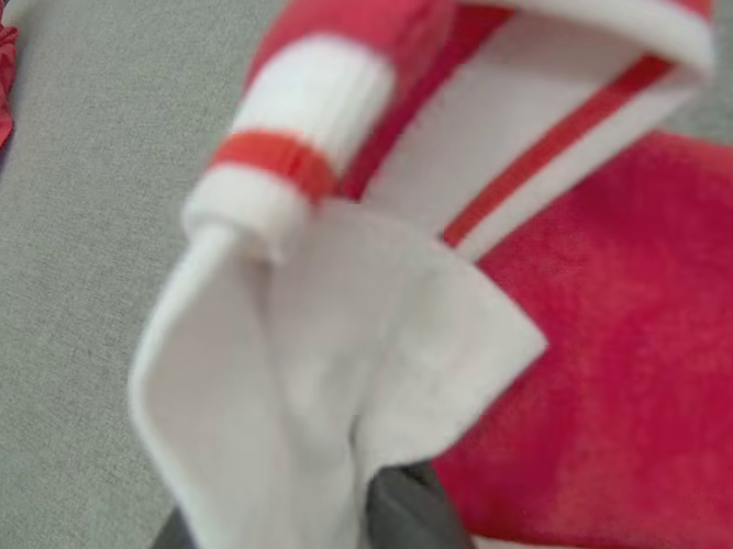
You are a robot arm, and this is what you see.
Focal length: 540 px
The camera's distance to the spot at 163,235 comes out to 218 mm.
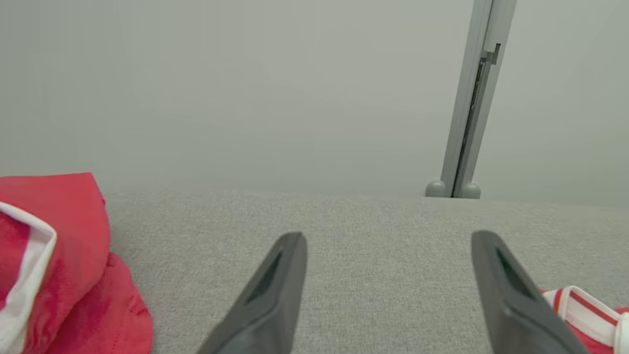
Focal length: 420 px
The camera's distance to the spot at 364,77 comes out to 705 mm.
